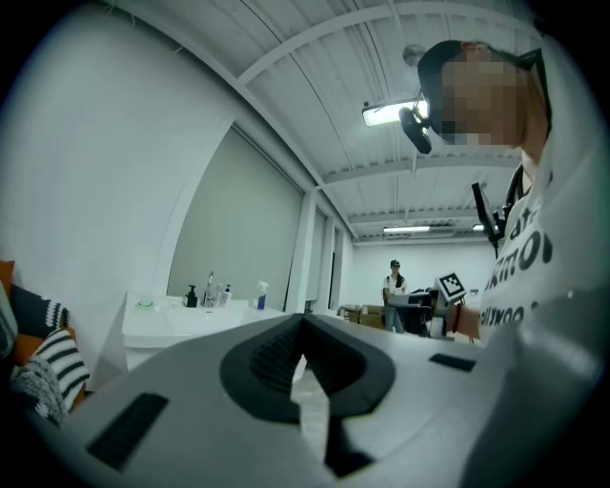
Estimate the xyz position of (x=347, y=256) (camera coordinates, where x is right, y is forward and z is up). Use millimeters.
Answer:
(1278, 3996, -384)

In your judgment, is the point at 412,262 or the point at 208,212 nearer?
the point at 208,212

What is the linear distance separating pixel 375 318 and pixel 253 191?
3306 millimetres

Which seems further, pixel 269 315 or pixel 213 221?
pixel 213 221

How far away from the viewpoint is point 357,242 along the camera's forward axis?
4.427m

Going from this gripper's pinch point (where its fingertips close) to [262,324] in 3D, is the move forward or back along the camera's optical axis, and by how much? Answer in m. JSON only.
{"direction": "back", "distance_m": 0.023}

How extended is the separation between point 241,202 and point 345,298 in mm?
3624

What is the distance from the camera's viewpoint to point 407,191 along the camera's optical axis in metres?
2.334

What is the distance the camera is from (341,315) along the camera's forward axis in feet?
10.403

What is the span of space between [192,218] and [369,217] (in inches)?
141.62

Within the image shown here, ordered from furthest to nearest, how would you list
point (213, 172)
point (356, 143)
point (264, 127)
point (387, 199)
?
1. point (387, 199)
2. point (356, 143)
3. point (264, 127)
4. point (213, 172)

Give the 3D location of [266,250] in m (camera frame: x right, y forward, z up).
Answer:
(-0.441, 1.711, -0.081)

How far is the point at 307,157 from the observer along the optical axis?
2023 millimetres

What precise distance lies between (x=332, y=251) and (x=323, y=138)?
82.56 inches

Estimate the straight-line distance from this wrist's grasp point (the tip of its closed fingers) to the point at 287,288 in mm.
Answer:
2066

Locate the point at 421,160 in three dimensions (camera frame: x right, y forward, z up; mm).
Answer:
(1763, 1590, 1232)

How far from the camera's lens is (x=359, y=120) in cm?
132.6

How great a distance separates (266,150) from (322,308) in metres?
2.858

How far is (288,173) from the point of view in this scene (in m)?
2.026

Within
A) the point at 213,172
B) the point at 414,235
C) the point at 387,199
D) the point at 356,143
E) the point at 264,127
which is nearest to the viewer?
the point at 213,172

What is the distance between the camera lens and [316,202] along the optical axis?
2.716m

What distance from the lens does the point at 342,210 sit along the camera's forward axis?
323.3cm

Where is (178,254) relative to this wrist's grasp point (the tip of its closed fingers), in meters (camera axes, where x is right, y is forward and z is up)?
(-0.949, 0.781, -0.027)

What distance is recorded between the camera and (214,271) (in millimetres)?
1149

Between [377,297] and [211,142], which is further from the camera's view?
[377,297]

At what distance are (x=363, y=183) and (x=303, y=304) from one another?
2331 millimetres

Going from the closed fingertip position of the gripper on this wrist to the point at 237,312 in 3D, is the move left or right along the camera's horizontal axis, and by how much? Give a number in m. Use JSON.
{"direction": "left", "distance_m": 0.504}
